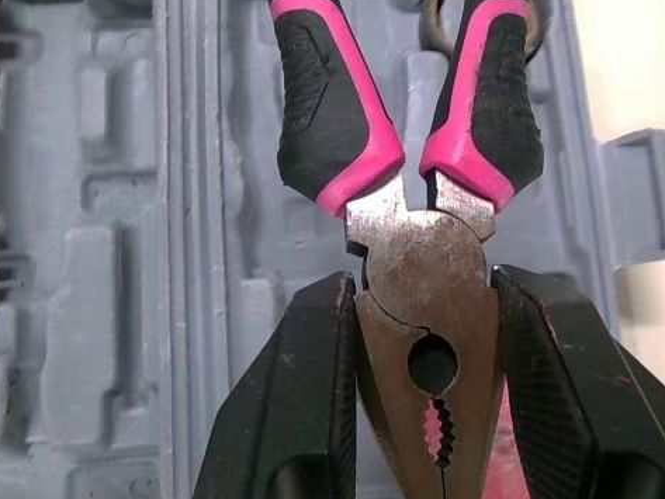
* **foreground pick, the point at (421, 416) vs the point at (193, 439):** The point at (421, 416).
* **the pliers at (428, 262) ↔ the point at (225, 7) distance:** 0.137 m.
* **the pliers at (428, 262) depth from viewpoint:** 0.090 m.
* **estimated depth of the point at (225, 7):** 0.186 m.
